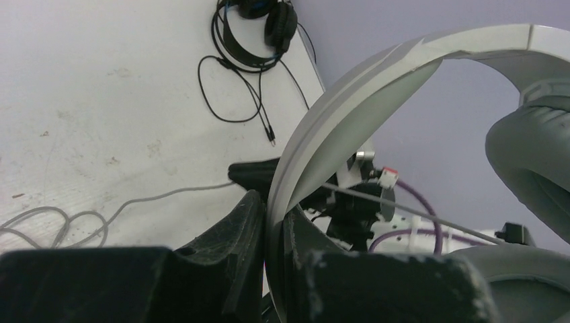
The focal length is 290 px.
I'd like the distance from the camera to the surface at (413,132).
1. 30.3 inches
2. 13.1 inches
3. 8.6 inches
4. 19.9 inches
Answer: 1
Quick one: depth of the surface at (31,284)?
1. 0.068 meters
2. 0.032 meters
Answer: 2
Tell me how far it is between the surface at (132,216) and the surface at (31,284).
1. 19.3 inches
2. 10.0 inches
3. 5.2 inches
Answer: 1
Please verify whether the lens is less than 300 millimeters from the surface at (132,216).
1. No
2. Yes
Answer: 1
